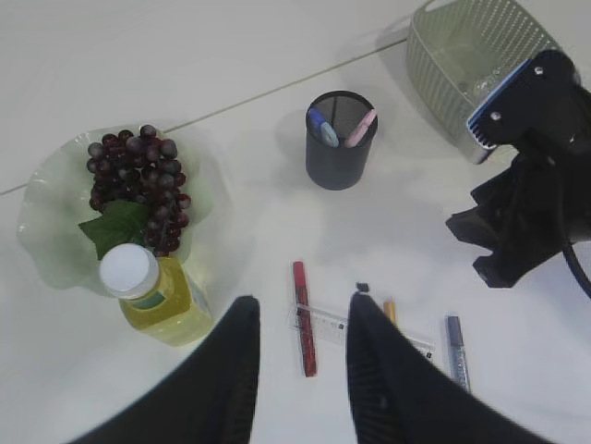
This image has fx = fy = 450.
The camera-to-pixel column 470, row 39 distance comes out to 68.5 cm.
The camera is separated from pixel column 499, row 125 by 30.7 cm.
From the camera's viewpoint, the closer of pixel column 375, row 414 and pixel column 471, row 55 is pixel column 375, row 414.
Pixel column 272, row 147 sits 62.9 cm from the camera.
